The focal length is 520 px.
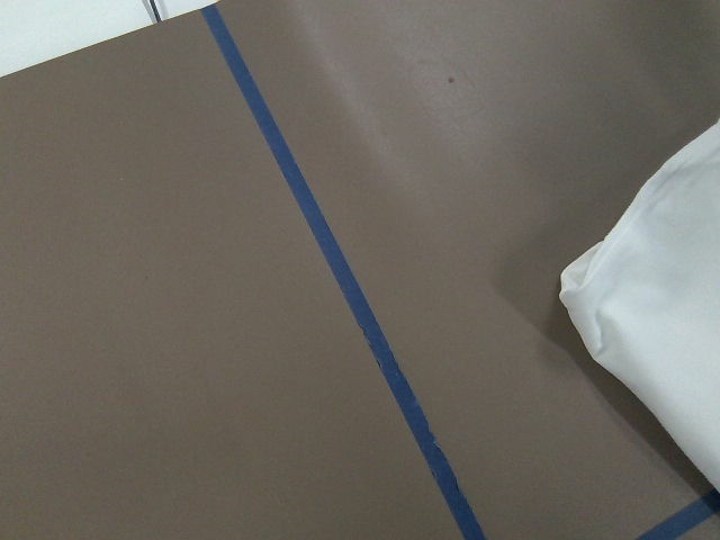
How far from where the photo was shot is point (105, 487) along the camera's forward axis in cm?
26.5

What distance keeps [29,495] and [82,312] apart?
3.76 inches

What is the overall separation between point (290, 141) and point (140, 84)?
0.10 metres

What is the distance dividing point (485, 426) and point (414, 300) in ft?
0.26

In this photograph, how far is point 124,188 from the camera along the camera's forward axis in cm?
31.0

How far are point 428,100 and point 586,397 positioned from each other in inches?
8.02

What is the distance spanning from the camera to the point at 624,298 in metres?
0.29

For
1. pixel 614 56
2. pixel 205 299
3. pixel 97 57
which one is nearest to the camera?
pixel 205 299

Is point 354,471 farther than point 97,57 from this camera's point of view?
No

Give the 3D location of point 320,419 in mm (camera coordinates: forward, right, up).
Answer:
(279, -22, -78)

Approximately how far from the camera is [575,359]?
29.7 centimetres

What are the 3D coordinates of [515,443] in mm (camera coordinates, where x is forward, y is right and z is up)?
(281, 83, -92)

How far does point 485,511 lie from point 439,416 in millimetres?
52

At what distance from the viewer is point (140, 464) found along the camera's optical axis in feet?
0.88

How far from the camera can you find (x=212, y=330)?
0.951 feet

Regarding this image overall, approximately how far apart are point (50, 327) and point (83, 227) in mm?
59

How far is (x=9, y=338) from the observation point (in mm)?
283

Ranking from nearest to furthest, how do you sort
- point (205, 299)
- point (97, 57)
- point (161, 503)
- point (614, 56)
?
1. point (161, 503)
2. point (205, 299)
3. point (97, 57)
4. point (614, 56)

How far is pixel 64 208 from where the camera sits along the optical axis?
30.5 cm

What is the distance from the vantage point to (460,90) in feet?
1.12

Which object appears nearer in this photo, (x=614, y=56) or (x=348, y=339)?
(x=348, y=339)

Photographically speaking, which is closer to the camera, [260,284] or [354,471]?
[354,471]

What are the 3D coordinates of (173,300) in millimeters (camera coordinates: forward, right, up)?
(293, -105, -16)
